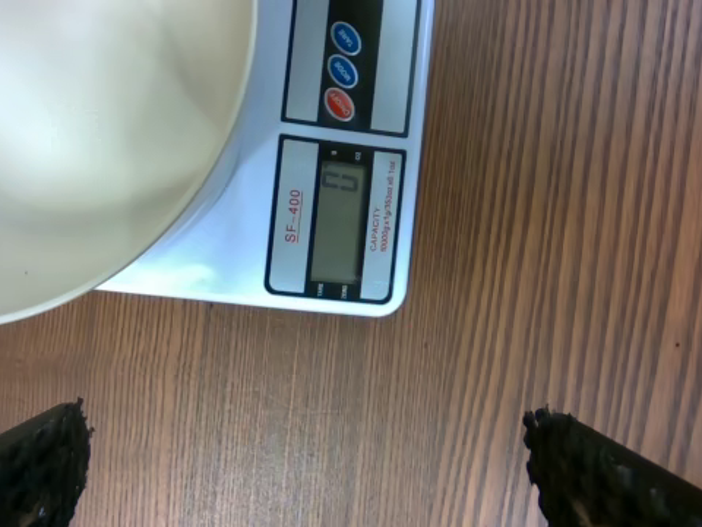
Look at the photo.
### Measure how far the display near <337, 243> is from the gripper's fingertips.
4.6 inches

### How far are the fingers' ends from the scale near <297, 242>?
4.6 inches

